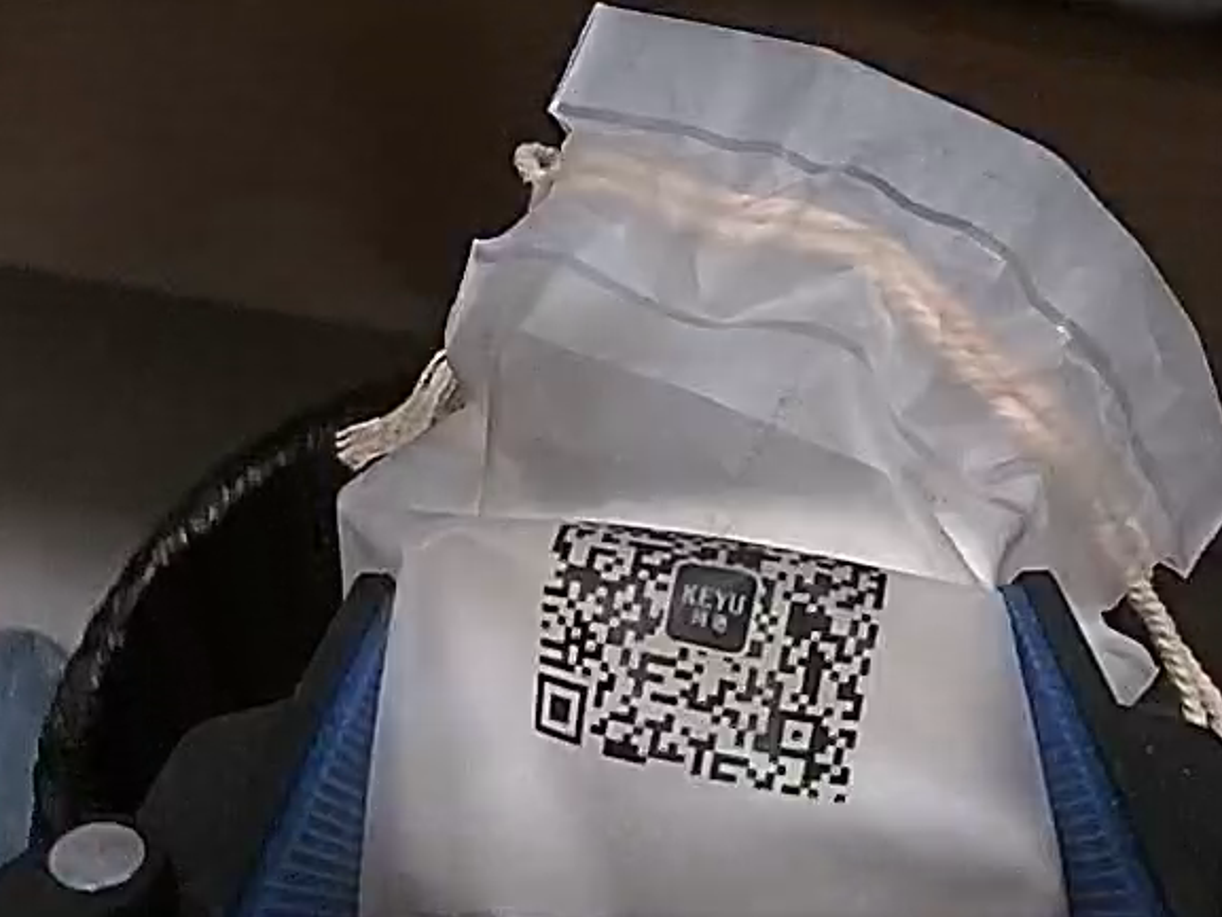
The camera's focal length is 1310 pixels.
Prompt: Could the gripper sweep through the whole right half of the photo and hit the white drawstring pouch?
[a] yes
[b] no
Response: a

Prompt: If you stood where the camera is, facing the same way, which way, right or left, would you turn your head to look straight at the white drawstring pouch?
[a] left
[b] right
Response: b

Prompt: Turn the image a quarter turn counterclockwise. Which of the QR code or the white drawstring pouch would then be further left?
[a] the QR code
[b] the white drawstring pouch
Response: b

